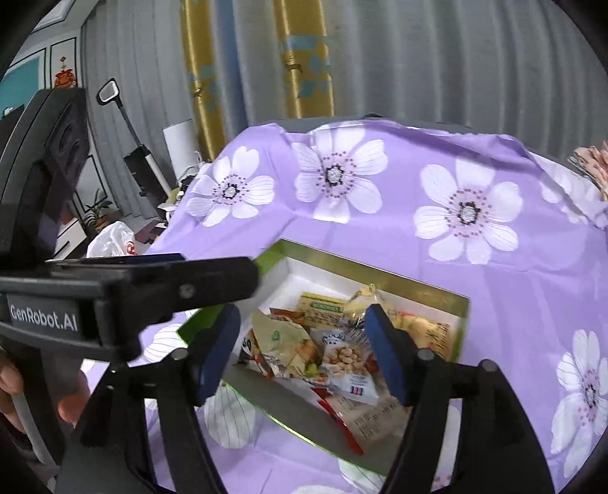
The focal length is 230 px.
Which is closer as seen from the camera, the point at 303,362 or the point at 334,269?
the point at 303,362

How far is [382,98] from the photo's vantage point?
0.695 m

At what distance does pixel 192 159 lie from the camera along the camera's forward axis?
0.977 meters

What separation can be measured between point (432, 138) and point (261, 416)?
0.510 meters

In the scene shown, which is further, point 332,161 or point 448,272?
point 332,161

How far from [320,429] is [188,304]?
0.649ft

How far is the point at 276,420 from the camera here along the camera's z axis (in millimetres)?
140

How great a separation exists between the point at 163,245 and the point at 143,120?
49.50 inches

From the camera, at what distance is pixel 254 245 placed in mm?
437

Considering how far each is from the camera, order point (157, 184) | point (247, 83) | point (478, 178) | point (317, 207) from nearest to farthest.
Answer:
point (478, 178), point (317, 207), point (247, 83), point (157, 184)

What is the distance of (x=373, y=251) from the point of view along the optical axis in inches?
15.93

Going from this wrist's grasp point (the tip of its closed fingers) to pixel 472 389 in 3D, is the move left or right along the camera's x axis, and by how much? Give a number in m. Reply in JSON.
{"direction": "right", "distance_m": 0.059}

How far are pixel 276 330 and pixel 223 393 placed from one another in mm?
124

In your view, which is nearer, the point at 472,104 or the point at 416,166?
the point at 416,166

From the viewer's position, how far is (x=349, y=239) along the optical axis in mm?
441

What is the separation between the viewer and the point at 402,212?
447mm

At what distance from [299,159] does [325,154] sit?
5.8 cm

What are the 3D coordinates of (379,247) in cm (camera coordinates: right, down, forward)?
(13.5, -0.3, 41.2)

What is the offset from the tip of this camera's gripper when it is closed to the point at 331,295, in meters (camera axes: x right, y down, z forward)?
(0.037, 0.031, 0.199)

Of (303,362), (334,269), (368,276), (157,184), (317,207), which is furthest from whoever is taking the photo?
(157,184)

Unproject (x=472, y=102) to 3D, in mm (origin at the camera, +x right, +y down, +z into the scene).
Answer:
(611, -536, 561)

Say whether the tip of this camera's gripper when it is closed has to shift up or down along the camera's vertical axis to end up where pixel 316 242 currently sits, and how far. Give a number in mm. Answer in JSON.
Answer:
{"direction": "up", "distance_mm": 48}

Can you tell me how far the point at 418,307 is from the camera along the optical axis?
25.5 cm

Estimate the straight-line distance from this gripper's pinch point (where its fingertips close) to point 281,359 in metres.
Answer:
0.085

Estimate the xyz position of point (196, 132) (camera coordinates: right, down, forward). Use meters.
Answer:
(-0.570, -0.610, 1.016)

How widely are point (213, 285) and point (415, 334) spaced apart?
225 millimetres

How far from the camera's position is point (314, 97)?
0.775 meters
